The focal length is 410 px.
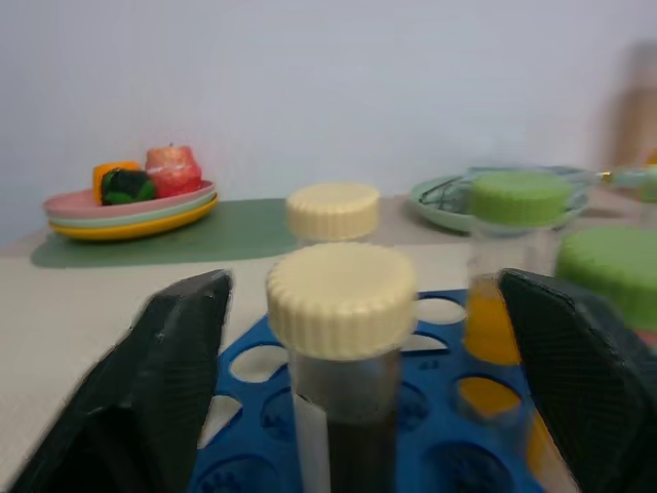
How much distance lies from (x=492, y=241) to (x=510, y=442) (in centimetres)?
6.7

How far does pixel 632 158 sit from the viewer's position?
0.543 m

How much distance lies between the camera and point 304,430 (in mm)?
98

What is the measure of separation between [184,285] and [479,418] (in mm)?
114

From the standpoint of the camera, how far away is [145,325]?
0.069 m

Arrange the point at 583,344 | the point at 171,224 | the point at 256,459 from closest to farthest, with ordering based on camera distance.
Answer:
1. the point at 583,344
2. the point at 256,459
3. the point at 171,224

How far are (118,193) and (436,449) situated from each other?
0.447 meters

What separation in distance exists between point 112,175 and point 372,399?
1.565 feet

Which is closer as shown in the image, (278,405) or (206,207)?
(278,405)

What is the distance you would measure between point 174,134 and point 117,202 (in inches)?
5.95

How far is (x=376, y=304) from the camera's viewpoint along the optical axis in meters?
0.079

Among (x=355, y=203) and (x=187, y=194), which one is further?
(x=187, y=194)

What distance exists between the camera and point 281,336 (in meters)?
0.085

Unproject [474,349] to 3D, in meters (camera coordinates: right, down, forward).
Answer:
(0.062, 0.042, 0.171)

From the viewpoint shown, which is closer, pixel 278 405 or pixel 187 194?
pixel 278 405

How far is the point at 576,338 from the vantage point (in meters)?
0.070

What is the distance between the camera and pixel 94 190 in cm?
52.2

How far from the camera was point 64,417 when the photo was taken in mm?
61

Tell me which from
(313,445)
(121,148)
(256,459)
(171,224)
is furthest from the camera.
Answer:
(121,148)

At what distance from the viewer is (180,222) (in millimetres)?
466

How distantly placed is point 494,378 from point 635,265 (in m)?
0.086

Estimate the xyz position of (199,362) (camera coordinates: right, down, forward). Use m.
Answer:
(-0.025, 0.022, 0.080)

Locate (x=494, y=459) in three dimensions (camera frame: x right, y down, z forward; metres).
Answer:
(0.052, 0.066, 0.126)
